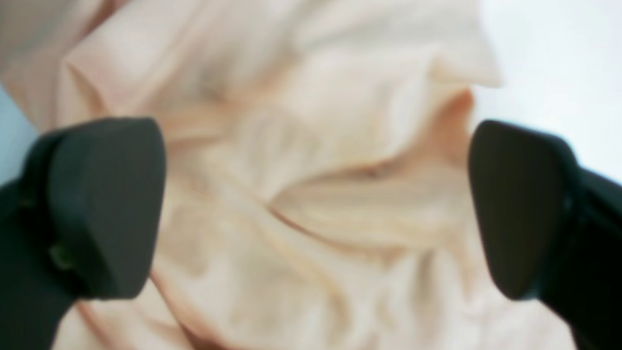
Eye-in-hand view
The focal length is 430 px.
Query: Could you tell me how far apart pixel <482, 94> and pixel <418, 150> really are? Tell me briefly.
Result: Roughly 6.2 centimetres.
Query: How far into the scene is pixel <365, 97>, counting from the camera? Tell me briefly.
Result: Depth: 26.0 centimetres.
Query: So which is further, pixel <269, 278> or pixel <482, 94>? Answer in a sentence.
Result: It would be pixel <482, 94>.
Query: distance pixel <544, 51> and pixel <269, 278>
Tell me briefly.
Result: Around 23.8 centimetres.
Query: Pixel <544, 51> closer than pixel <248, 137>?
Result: No.
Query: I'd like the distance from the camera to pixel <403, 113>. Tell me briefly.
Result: About 26.2 centimetres from the camera.
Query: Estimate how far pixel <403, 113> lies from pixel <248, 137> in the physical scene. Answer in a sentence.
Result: They're about 9.6 centimetres apart.
